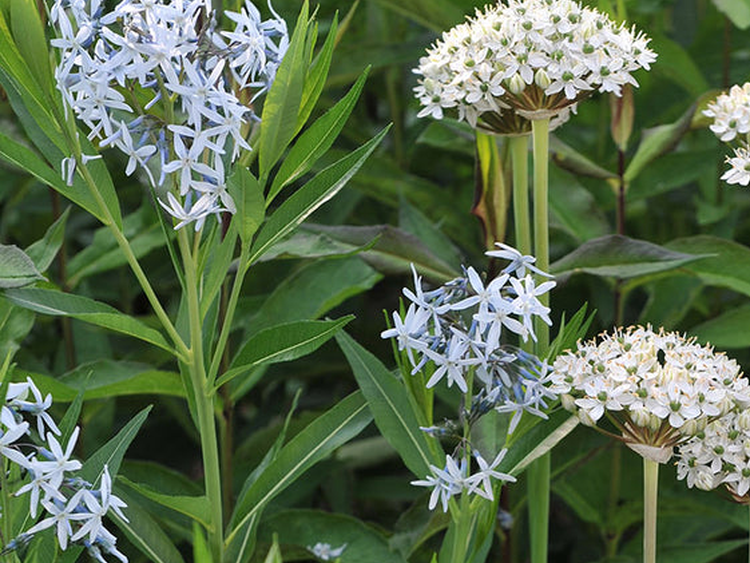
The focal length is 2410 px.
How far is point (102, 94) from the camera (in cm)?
73.6
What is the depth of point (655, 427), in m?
0.76
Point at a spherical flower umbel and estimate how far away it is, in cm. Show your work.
Location: (527, 63)
Endpoints: (415, 86), (646, 39)
Apparent size = sqrt((646 - 415)^2 + (86 - 39)^2) = 236 px
Physical size ≈ 7.6 cm
Depth = focal length * physical size / apparent size = 2410 * 7.6 / 236 = 77.6 cm
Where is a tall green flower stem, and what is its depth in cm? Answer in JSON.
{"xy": [539, 514], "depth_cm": 82.5}
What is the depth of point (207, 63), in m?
0.74
